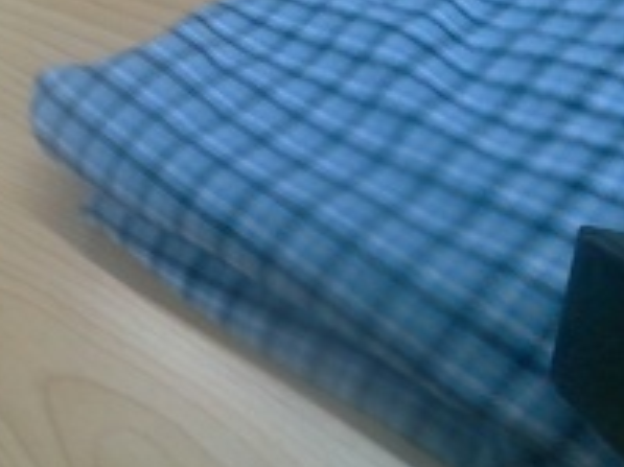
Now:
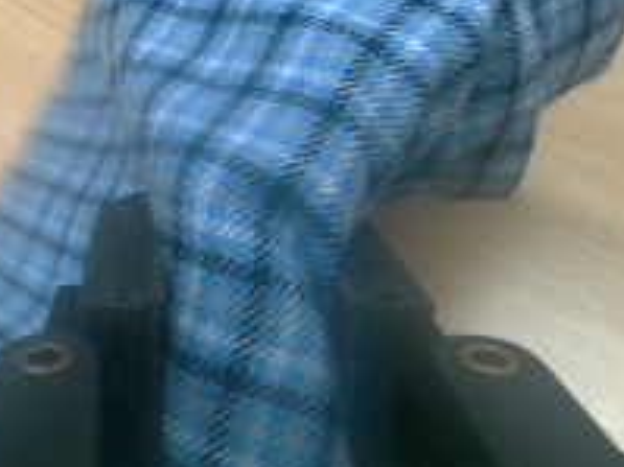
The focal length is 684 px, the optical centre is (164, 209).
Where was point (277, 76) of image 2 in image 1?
out of view
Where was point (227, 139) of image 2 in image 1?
out of view
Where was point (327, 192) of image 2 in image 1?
out of view
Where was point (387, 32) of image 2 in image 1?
out of view
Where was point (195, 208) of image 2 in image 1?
out of view
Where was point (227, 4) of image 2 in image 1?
out of view
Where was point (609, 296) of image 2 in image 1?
out of view
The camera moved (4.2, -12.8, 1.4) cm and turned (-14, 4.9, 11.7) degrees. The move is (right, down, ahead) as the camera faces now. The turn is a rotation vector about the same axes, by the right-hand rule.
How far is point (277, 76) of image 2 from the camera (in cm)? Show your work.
Match in image 1: out of view, so can't triangulate
Depth by eye ~ 9.1 cm
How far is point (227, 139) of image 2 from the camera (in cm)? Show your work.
Match in image 1: out of view, so can't triangulate
Depth by eye ~ 8.8 cm
